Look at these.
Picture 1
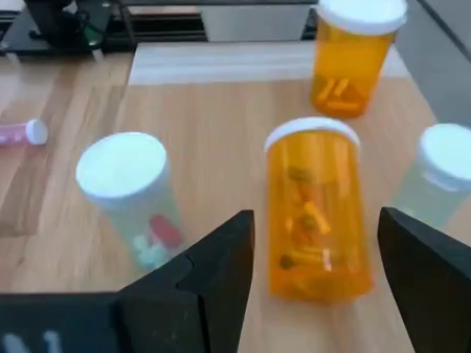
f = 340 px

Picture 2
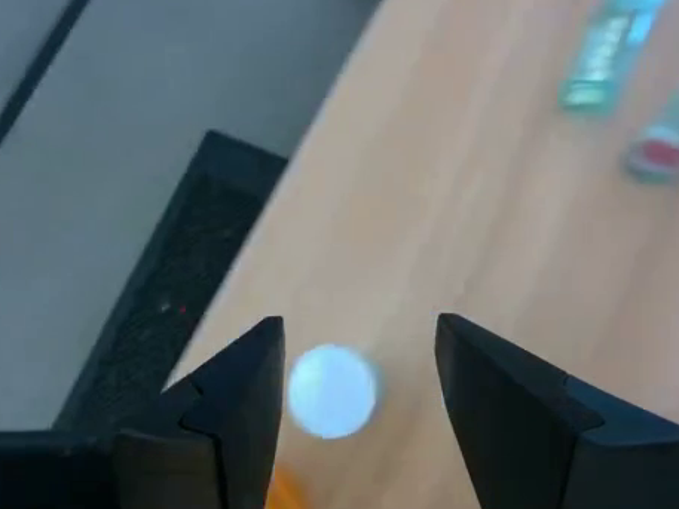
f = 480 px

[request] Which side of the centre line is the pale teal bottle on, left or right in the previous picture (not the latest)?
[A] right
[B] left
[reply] [A] right
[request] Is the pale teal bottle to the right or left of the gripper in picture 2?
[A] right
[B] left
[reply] [A] right
